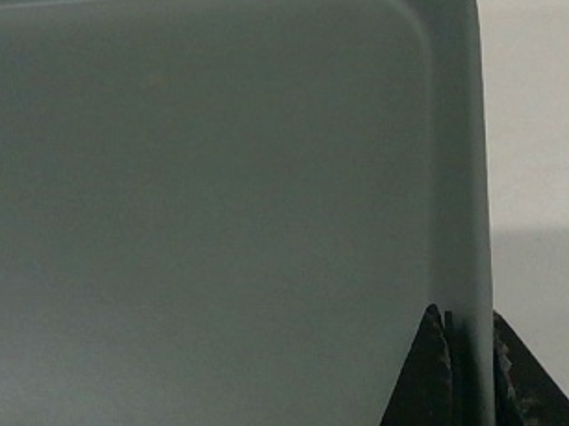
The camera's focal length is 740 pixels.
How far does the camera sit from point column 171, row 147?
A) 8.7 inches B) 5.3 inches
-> B
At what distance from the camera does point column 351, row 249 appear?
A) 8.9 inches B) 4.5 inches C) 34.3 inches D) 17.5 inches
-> B
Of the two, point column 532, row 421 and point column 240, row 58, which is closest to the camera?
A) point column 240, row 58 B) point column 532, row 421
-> B
